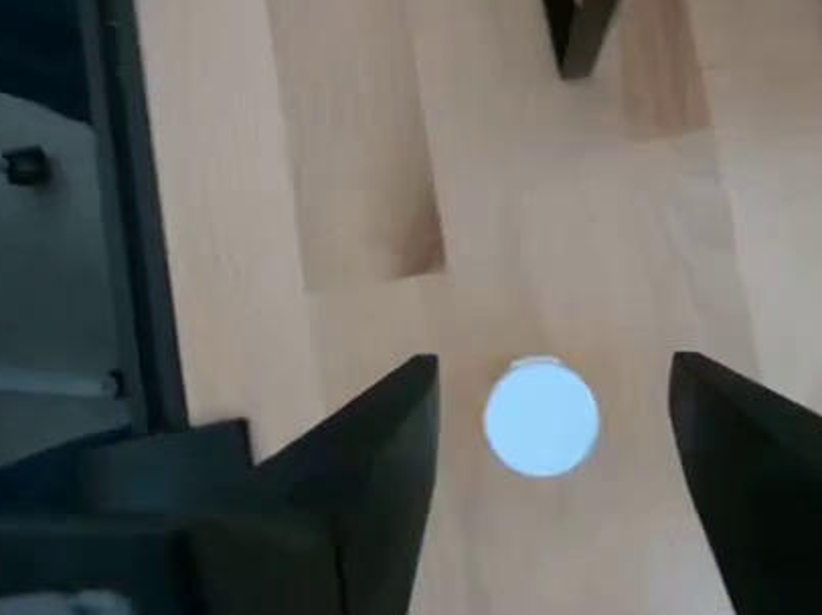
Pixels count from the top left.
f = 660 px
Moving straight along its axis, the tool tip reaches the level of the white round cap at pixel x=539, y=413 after 2.8 centimetres.
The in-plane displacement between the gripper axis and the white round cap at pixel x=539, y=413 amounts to 0.0 centimetres to the left and 2.6 centimetres down.
